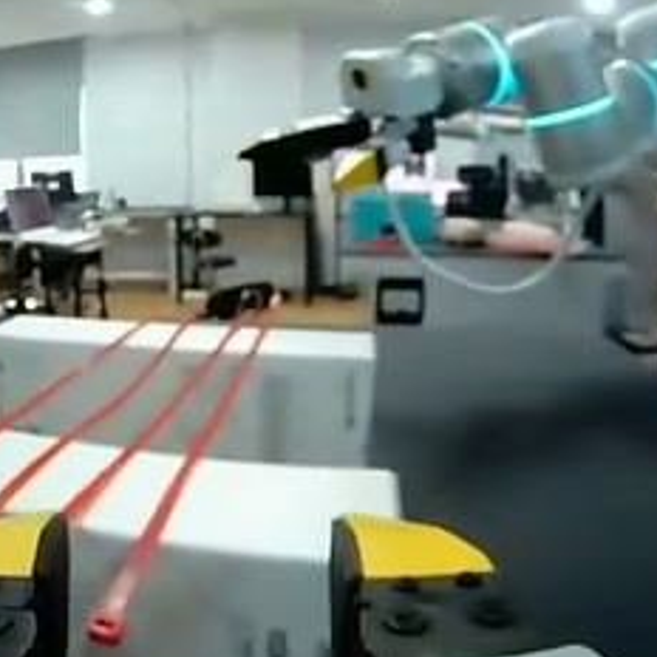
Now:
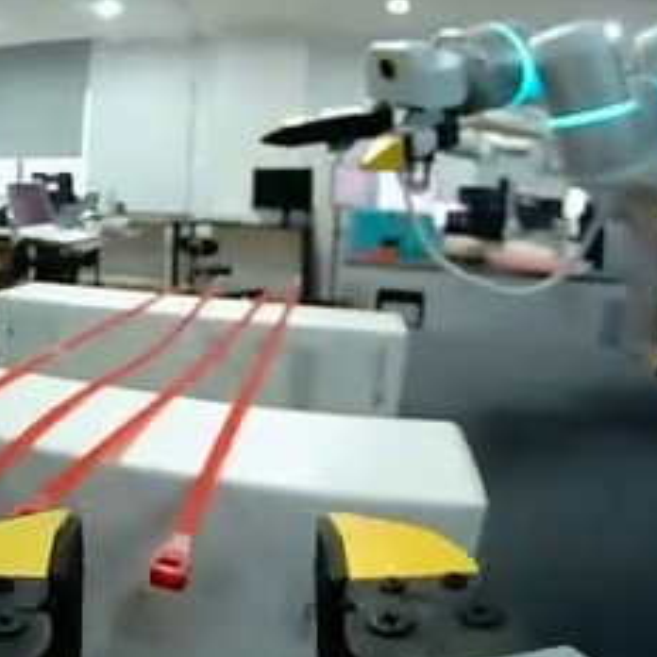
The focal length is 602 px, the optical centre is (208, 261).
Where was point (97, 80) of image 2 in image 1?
[92, 77]
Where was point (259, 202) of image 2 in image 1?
[260, 191]
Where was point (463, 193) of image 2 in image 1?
[462, 173]
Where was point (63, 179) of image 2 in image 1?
[63, 178]
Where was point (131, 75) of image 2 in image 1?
[126, 69]
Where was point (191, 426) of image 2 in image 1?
[144, 483]
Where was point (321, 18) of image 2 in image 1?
[312, 3]
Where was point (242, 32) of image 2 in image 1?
[233, 22]
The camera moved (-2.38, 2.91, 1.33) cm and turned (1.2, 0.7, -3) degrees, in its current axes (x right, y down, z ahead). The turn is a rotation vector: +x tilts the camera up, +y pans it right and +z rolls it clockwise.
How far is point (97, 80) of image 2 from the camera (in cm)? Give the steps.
Same point in image 1: (92, 77)
Lens distortion: too large to triangulate
Depth ≈ 565.5 cm
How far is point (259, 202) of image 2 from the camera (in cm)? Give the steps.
Same point in image 1: (260, 191)
Lens distortion: small
With the camera's turn undone = (260, 191) rotated by (-1.2, -0.7, 3) degrees = (256, 206)
Disparity in y = 206 − 202 = 4 px, too small to triangulate
Depth ≈ 495.5 cm
